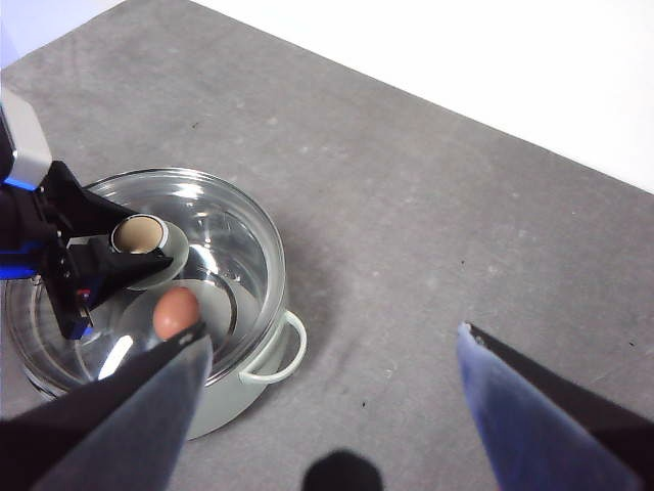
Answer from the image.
### What distance separates point (359, 391) from the camera?
Options: 84.6 cm | 50.9 cm | 30.6 cm | 140.5 cm
50.9 cm

### depth of point (251, 274)
Options: 214.4 cm | 49.0 cm | 23.4 cm | 102.4 cm
49.0 cm

### Guess how far point (384, 363) is from the lens.
Options: 204.7 cm | 52.9 cm | 104.1 cm | 26.9 cm
52.9 cm

### Tell me how far into the scene point (212, 38) sits, measured from the camera.
Options: 85.6 cm | 44.5 cm
85.6 cm

### What is the distance between point (526, 427) and point (359, 391), measured point to point?
Options: 86.6 cm | 21.6 cm | 43.3 cm | 10.8 cm
43.3 cm

### Which is at less depth: point (526, 427) or point (608, 474)?
Options: point (608, 474) | point (526, 427)
point (608, 474)

### Judging from the image, how far is point (219, 33) from point (212, 38)?
Options: 1.2 cm | 2.3 cm
2.3 cm

